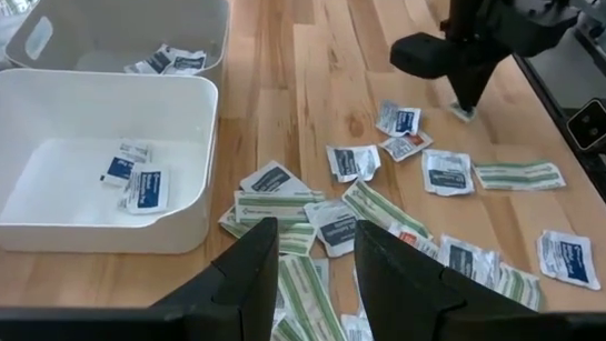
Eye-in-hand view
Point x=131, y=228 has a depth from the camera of 25 cm.
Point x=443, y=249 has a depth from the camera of 32 cm.
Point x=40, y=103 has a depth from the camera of 32 cm.
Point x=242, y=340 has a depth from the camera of 5 cm.
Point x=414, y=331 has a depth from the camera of 7 cm.
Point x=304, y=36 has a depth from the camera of 50 cm.
